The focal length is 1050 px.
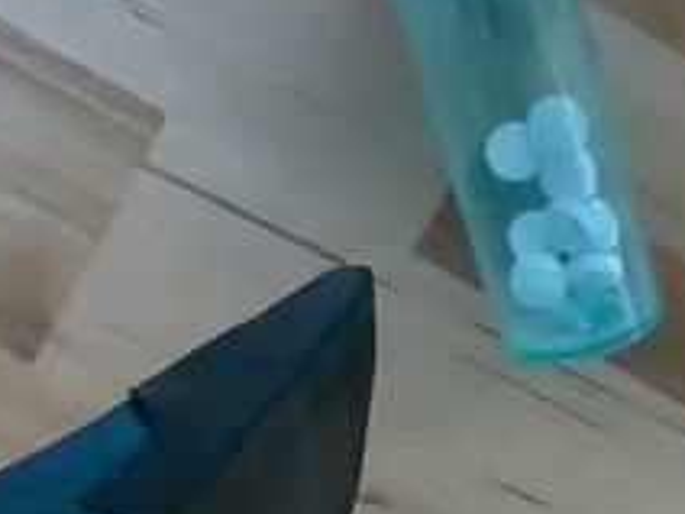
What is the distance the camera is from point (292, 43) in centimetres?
15.3

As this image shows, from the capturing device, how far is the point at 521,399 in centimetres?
16.1

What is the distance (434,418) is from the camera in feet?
0.537

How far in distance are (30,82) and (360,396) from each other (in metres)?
0.084

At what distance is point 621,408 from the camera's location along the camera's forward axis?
0.158 metres

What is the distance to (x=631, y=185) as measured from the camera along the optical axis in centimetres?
14.8

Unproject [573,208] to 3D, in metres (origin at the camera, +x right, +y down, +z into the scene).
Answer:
(0.032, -0.007, 0.141)

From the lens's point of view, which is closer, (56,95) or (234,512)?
(234,512)

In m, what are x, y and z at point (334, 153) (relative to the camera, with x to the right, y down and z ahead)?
(-0.001, -0.015, 0.156)

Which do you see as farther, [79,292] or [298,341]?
[79,292]

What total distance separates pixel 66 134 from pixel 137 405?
92mm

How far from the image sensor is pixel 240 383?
3.18 inches

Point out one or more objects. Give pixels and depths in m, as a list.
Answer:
- pale green medicine bottle (525, 127): 0.139 m

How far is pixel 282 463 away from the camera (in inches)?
3.15

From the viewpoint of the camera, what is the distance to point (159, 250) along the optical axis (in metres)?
0.164

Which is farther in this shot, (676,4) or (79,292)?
(79,292)

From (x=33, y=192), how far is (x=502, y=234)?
0.231 ft
